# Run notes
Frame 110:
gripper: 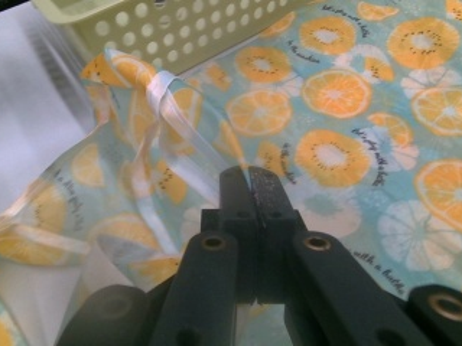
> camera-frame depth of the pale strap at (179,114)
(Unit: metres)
0.125 m.
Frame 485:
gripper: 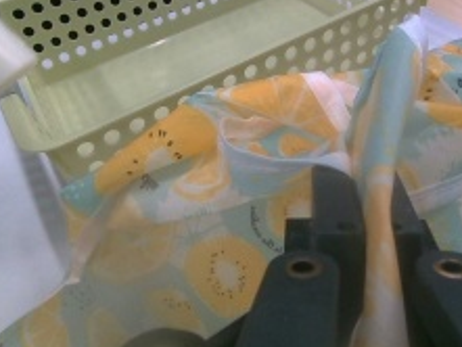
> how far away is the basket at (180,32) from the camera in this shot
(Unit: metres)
0.464 m.
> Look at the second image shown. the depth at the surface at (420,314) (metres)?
0.064 m.
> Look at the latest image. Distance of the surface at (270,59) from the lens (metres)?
0.285 m.
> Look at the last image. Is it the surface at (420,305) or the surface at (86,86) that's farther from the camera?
The surface at (86,86).
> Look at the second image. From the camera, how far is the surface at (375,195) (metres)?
0.090 m.
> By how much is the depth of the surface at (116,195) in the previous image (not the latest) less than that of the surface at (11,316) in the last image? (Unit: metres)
0.086 m.
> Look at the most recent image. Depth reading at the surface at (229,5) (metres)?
0.472 m.
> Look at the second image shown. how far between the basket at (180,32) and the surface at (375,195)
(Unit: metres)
0.409 m.
